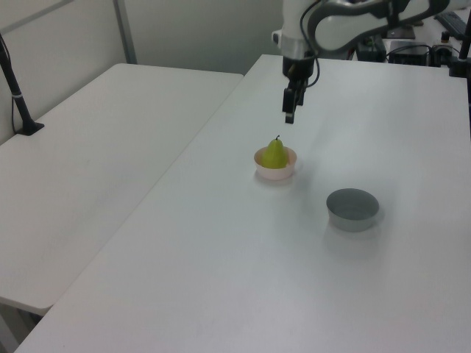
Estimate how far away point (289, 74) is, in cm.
105.9
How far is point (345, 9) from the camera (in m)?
0.854
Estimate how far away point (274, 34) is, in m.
1.073
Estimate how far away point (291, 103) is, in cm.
106.4
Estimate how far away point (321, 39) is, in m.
0.882
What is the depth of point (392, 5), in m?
0.823
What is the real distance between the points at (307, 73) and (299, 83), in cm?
3.6
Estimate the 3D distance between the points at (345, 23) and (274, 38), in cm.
26.0
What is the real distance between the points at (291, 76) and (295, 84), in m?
0.022
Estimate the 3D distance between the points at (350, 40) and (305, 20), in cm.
13.5
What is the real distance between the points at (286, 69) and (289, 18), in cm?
12.4
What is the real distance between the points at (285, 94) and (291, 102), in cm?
2.4
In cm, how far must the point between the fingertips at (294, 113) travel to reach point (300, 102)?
4.4
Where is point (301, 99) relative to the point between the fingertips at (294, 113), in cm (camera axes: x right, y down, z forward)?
2.0, -3.9, 1.8
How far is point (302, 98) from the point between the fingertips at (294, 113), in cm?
5.0
